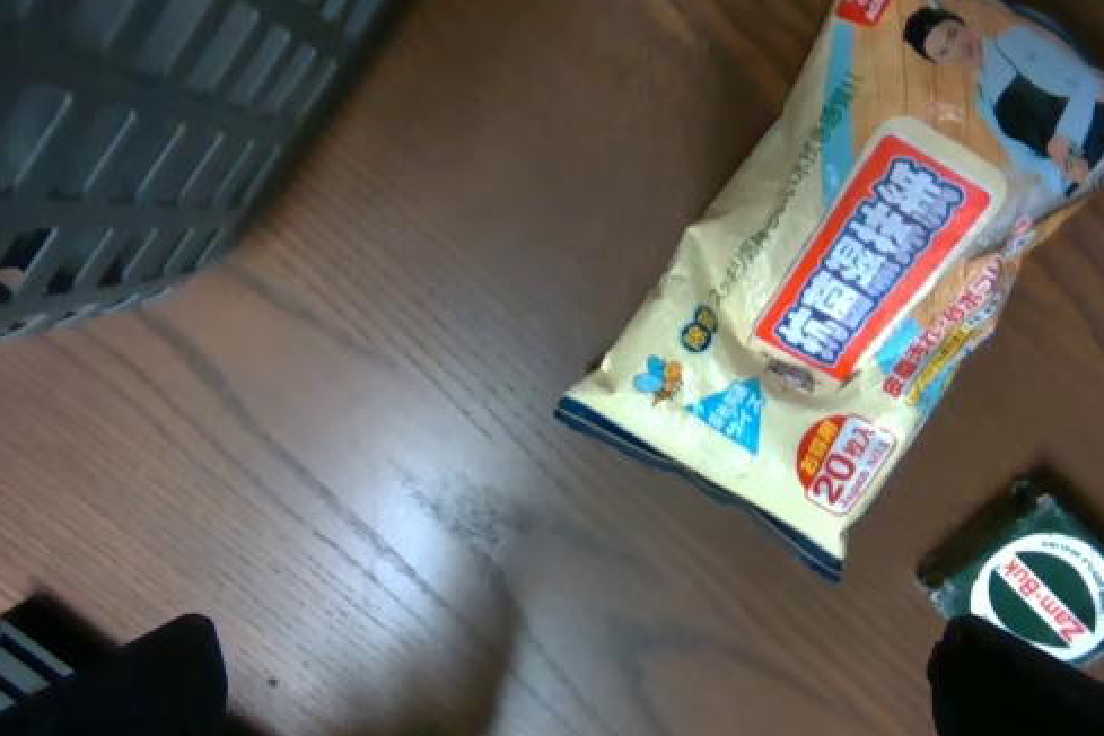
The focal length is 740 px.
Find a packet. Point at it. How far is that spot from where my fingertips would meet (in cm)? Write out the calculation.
Where the fingertips would meet: pixel (561, 661), depth ≈ 9.5 cm
Packet: pixel (768, 384), depth ≈ 27.8 cm
Forward = object depth − fingertip depth = 27.8 − 9.5 = 18.3 cm
Right of the fingertips ≈ 7.7 cm
Down from the fingertips ≈ -4.0 cm
Straight-line distance = √(forward² + right² + down²) = √(18.3² + 7.7² + (-4.0)²) = 20.3 cm
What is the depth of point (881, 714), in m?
0.333
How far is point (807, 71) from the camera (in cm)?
26.2
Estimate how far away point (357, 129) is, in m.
0.307
